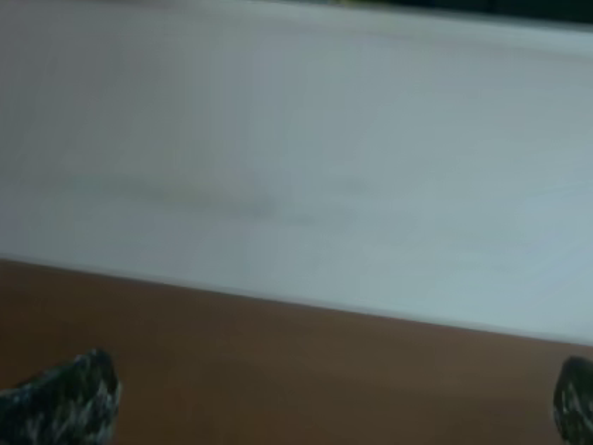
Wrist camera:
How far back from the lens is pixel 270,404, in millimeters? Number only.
441
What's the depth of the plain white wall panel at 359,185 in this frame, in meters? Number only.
0.579
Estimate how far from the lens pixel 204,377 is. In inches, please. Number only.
18.7
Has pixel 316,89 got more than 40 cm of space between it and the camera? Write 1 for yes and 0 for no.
1
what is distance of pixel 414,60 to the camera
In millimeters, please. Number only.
524
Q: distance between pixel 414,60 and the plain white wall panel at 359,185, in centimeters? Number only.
16.5
